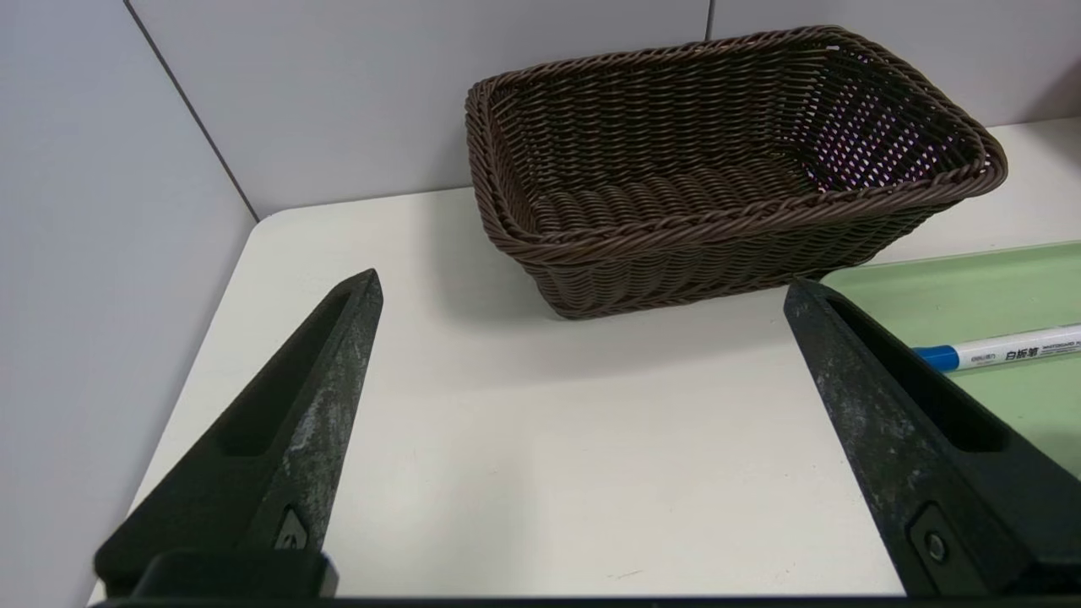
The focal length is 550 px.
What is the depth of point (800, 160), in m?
0.445
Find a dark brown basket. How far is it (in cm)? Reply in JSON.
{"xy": [703, 170], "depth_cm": 45.4}
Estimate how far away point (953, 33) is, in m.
0.420
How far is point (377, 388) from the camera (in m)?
0.353
